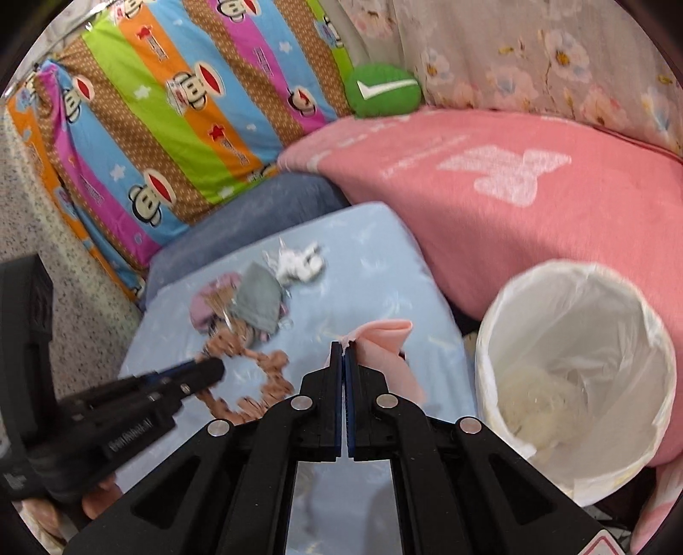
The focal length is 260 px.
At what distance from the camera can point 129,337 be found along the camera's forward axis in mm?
773

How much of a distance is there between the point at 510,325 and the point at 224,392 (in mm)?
363

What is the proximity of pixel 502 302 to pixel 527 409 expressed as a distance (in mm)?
200

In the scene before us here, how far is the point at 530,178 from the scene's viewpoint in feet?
1.104

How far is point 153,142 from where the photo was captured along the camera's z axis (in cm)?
66.6

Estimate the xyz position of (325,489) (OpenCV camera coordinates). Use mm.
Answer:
(-16, 179, 185)

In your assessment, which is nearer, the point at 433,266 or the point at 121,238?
the point at 433,266

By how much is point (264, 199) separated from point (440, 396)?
0.836 m

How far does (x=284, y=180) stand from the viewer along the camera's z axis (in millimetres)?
909

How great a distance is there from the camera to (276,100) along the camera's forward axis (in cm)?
85.8

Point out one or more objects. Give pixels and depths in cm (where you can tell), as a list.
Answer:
- white-lined trash bin (576, 372)
- pink cloth (384, 350): 13.8 cm

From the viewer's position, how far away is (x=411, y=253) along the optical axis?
1.232 feet

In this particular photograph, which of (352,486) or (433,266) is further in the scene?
(433,266)

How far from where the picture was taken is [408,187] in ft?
1.483

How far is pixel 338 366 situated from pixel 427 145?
0.638 m

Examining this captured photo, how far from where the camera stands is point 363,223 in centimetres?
47.5

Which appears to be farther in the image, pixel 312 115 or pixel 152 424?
pixel 312 115

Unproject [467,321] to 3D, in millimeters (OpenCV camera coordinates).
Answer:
(247, 69, 487)
